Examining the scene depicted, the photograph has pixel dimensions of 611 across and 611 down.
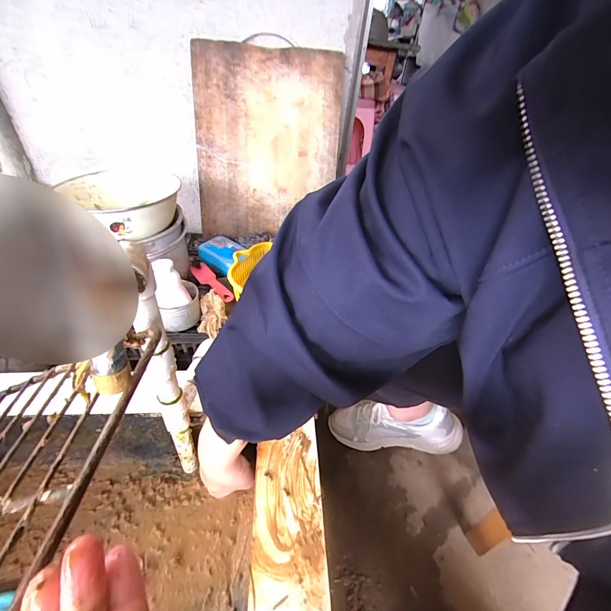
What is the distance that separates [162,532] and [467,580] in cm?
50.1

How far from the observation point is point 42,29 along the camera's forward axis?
0.56 meters

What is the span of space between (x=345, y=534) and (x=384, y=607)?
0.365 feet

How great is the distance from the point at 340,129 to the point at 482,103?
625 mm

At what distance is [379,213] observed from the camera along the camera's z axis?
189 mm

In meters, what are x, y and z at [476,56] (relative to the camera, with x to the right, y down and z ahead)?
(0.080, -0.116, 0.149)

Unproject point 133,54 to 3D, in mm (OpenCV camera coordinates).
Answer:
(-333, -484, 617)

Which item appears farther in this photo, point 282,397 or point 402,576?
point 402,576

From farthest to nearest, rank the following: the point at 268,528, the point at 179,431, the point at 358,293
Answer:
1. the point at 179,431
2. the point at 268,528
3. the point at 358,293

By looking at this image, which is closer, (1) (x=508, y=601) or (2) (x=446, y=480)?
(1) (x=508, y=601)

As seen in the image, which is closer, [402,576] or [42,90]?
[402,576]

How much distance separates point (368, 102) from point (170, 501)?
175.9cm

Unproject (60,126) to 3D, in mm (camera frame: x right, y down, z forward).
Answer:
(-585, -428, 765)

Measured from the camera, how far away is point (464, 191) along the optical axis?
6.08 inches

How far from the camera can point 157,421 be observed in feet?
1.53

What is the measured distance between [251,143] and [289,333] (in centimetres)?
57.0

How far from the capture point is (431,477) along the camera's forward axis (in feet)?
2.17

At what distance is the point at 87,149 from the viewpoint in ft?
2.90

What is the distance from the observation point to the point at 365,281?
19.6 cm

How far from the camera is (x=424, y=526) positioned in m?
0.59

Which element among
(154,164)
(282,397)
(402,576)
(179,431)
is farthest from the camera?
(154,164)

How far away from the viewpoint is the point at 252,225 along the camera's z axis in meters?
0.74

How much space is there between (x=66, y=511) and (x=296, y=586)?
272 mm
